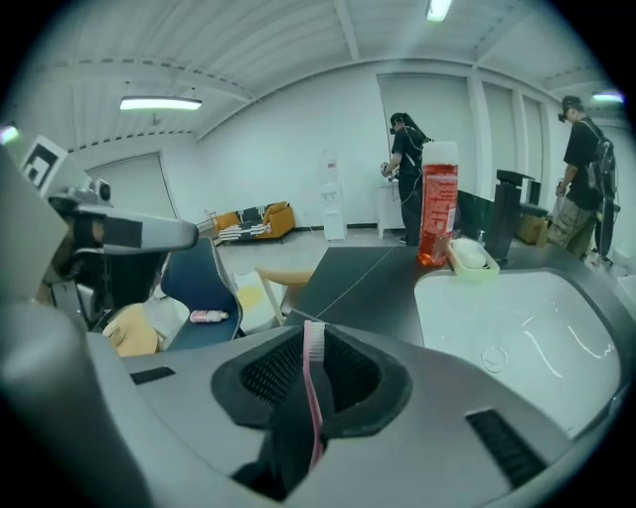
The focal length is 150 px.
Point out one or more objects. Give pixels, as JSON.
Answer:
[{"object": "pink toothbrush", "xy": [314, 398]}]

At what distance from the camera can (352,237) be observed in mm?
2332

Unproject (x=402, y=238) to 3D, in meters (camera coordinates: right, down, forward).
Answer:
(1.236, -0.183, 1.946)

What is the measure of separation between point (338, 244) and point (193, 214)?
3.368 metres

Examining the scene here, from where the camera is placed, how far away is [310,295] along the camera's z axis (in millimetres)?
248

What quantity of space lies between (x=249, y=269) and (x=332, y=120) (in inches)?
103.22

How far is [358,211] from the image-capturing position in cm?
249.9

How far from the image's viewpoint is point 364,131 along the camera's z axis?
187.3 centimetres

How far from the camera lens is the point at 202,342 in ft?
1.712

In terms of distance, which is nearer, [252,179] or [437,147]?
[437,147]

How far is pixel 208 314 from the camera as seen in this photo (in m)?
0.620

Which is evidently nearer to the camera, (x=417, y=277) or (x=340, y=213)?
(x=417, y=277)

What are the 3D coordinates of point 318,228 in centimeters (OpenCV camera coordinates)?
(5.8, -44.5, 288.8)

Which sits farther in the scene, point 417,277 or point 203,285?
point 203,285

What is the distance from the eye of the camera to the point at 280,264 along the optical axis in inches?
78.60

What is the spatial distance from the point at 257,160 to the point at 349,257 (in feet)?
10.298

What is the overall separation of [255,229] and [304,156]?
1.552 metres

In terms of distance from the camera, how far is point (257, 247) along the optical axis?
271.6cm
